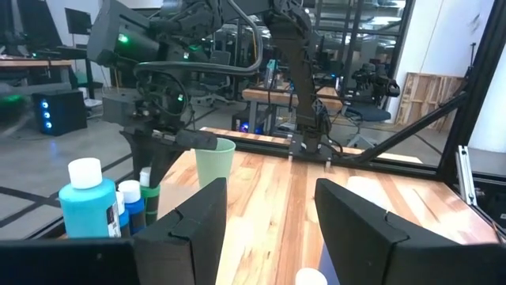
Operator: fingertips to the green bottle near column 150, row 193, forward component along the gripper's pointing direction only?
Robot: 0.233 m
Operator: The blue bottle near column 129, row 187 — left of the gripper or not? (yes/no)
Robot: Yes
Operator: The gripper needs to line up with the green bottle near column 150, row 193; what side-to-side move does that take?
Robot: 0.165 m left
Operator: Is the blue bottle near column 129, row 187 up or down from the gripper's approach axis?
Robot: Down
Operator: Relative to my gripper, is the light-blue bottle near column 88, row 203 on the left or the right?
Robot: Left
